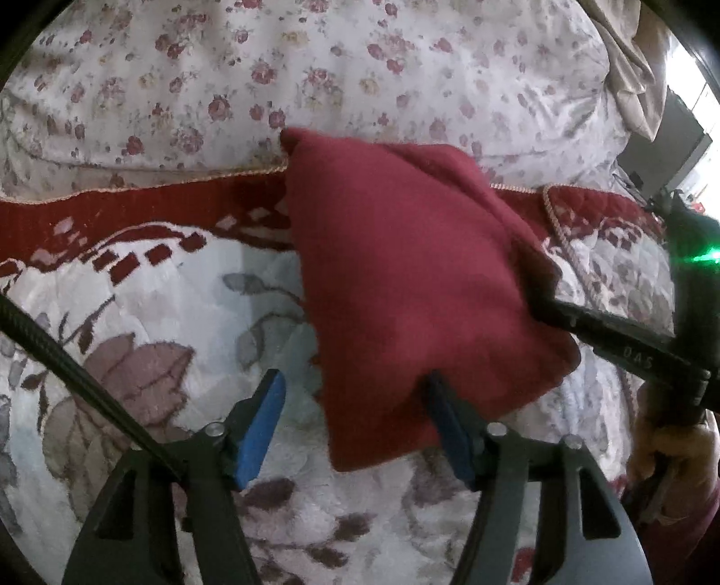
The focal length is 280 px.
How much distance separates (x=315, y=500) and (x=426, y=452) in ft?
0.224

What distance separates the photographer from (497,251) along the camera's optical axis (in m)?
0.163

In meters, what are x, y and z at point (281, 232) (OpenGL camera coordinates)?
(-0.061, 0.057, -0.216)

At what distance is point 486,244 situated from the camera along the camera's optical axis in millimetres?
163

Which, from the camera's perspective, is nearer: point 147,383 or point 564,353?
point 147,383

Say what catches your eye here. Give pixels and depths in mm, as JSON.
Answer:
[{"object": "dark red garment", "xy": [405, 270], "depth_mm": 136}, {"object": "rose-print sheet", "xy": [315, 68], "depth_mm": 218}]

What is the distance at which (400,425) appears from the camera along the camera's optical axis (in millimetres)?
112

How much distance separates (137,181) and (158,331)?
22.7cm

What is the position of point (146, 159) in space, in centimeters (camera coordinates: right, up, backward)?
(-23.9, 16.2, -21.5)

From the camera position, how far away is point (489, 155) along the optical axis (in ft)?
1.072

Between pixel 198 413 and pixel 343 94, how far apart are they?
0.321 m

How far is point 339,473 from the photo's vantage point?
12.5cm

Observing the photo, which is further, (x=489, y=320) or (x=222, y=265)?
(x=222, y=265)

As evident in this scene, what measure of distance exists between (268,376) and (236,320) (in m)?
0.071

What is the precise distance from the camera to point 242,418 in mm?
79

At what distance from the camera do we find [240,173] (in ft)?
0.868

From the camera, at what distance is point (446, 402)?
0.299ft

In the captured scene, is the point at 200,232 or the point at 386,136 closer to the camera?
the point at 200,232
